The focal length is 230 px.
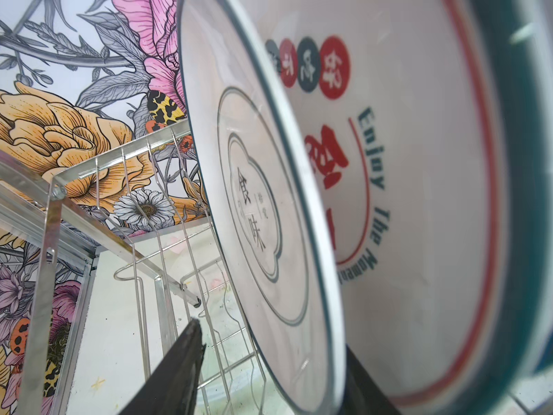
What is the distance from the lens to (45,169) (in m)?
0.373

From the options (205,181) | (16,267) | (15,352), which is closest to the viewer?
(205,181)

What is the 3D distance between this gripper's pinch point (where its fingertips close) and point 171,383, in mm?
39

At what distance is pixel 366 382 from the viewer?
6.8cm

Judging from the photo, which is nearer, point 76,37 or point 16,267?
point 76,37

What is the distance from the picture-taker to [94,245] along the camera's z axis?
1.793 ft

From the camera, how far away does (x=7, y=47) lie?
247 millimetres

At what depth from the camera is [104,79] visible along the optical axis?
29.9 cm

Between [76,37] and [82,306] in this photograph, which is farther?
[82,306]

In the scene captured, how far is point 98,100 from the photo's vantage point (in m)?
0.316

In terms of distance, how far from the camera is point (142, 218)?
1.723 feet

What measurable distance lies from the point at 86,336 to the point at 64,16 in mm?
488

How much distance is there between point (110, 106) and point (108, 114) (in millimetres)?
14

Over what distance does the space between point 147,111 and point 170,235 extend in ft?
0.910

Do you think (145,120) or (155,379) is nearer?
(155,379)

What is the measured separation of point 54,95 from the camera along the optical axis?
0.296m

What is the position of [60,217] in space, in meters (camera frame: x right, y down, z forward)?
(-0.171, 0.008, 0.173)

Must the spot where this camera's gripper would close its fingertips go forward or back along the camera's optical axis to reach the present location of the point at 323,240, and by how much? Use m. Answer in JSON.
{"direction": "back", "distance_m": 0.047}

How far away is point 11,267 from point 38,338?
43.8 cm

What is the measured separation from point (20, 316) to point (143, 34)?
496mm

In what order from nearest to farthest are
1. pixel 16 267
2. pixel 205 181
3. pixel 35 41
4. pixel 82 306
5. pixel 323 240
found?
1. pixel 323 240
2. pixel 205 181
3. pixel 35 41
4. pixel 16 267
5. pixel 82 306

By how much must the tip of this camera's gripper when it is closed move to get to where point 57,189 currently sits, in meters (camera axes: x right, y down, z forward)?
(-0.171, -0.062, 0.082)

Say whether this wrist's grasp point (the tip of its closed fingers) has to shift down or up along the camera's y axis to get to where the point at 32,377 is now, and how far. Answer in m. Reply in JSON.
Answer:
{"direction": "down", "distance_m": 0.033}

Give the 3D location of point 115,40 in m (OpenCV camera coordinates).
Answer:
(-0.201, -0.195, 0.272)

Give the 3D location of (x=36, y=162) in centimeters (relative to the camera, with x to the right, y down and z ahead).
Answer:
(-40.3, -7.0, 35.9)

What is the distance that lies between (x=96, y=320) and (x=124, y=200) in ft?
0.749

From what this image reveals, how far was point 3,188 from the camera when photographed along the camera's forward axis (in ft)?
1.216
